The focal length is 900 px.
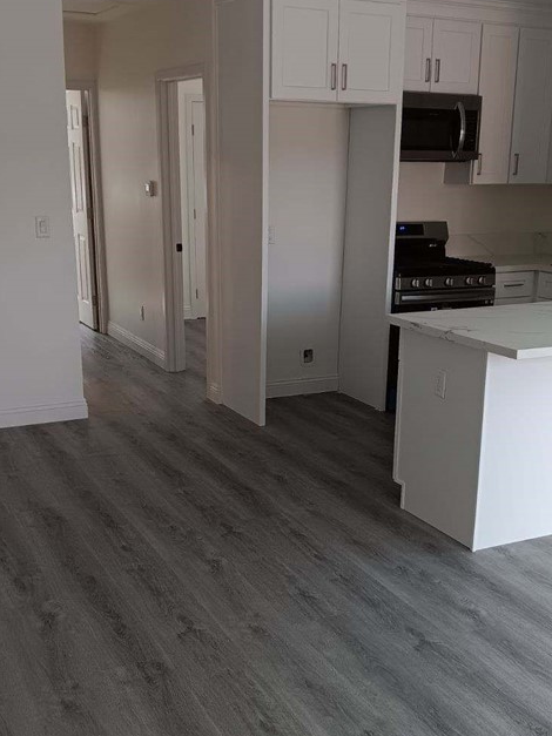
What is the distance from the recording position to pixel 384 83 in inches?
219

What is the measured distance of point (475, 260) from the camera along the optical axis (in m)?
6.50

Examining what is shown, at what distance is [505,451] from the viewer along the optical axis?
3.73m

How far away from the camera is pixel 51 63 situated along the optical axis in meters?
5.25

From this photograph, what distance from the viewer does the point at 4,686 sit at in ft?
9.38

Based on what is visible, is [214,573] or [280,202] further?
[280,202]

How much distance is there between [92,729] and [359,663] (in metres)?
0.90

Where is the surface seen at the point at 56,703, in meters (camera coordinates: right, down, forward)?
(-0.68, 1.05, 2.77)

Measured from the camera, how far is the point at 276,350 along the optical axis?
6271mm

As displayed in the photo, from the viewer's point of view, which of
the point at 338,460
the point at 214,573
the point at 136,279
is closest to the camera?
the point at 214,573

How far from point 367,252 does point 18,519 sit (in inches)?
117

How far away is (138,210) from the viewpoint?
23.2 feet

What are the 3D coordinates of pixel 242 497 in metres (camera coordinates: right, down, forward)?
(-0.17, 0.64, 4.44)

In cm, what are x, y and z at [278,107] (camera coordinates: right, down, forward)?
(2, -166, 590)

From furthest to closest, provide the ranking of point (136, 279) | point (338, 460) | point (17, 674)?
point (136, 279) > point (338, 460) > point (17, 674)

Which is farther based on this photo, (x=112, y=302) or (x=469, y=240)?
(x=112, y=302)

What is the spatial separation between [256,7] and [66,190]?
59.0 inches

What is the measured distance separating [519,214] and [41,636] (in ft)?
16.9

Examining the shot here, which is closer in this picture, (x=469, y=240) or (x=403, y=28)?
(x=403, y=28)

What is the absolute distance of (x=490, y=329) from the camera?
3.77 meters

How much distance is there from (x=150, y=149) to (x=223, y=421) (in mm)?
2211

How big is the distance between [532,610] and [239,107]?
3460 mm

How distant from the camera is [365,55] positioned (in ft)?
17.9
